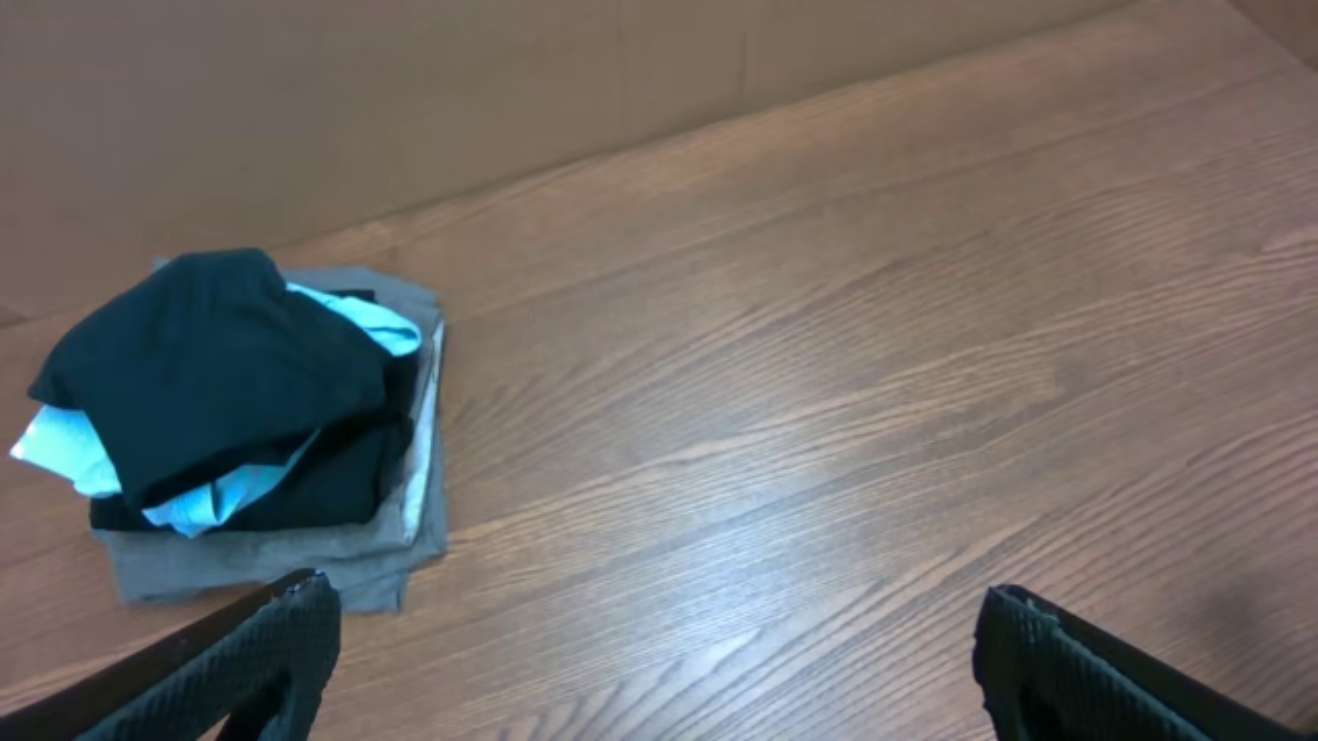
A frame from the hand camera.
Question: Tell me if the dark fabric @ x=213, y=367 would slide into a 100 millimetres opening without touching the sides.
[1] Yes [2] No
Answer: [2] No

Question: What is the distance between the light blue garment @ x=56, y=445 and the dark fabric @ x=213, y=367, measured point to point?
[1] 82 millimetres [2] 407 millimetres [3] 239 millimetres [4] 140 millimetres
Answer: [4] 140 millimetres

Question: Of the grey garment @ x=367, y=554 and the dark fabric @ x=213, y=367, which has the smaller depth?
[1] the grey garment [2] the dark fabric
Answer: [2] the dark fabric

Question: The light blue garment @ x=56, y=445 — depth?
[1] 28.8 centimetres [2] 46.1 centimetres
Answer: [2] 46.1 centimetres

